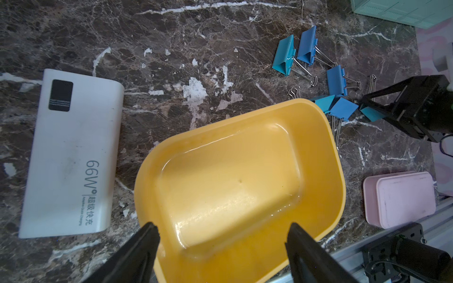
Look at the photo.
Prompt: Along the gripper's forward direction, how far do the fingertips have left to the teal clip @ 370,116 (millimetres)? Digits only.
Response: 243

